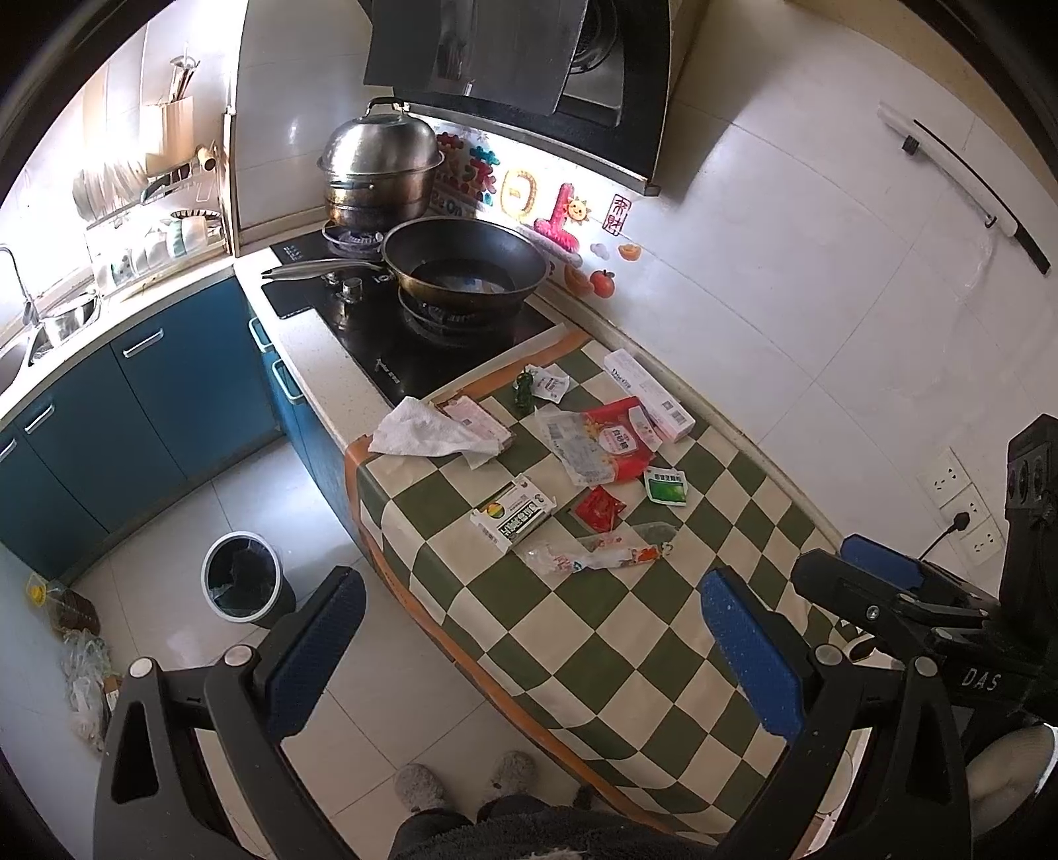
What width must the gripper clear to close on the green-and-white medicine box? [inches] A rough figure will do. Digits only.
=> 3
Which object has the greater depth, the crumpled tissue or the trash bin?
=> trash bin
Find the distance between the checkered tablecloth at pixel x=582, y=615 and the green-and-white medicine box at pixel x=513, y=513. [inches] A rough figure will do. Digits only.
=> 6
